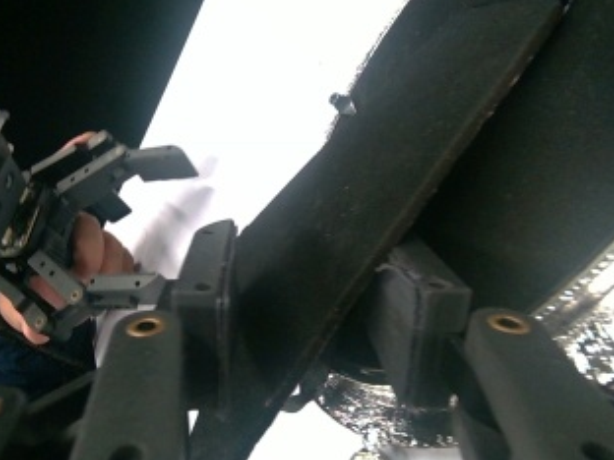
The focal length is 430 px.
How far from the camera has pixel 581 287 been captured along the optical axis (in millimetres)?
80

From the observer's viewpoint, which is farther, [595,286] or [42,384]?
[42,384]

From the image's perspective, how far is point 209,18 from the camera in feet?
1.364

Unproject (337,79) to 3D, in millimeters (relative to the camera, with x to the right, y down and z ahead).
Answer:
(13, -66, 190)

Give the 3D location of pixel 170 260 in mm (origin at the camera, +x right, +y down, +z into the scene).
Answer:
(-91, 20, 276)

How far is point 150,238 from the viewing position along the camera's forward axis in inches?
12.88

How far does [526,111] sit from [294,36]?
17.4 centimetres

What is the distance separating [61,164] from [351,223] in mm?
237

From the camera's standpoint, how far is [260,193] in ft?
0.688

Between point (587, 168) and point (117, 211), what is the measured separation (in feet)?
0.895

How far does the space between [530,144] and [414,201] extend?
0.111ft

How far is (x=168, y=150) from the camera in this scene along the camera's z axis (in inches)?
10.30

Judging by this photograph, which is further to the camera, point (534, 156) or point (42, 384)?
point (42, 384)

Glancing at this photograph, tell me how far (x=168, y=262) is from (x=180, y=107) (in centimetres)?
17.9

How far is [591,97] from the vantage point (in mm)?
102

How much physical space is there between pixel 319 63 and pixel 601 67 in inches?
5.00

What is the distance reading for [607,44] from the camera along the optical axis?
0.102 metres

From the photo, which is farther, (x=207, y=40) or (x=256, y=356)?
(x=207, y=40)

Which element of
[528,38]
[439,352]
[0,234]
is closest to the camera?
[439,352]

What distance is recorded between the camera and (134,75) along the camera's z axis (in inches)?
30.02

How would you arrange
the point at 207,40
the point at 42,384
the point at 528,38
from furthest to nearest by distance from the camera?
the point at 207,40, the point at 42,384, the point at 528,38

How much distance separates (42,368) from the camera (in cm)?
31.4

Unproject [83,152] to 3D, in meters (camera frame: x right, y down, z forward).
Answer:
(-0.145, -0.051, 0.264)
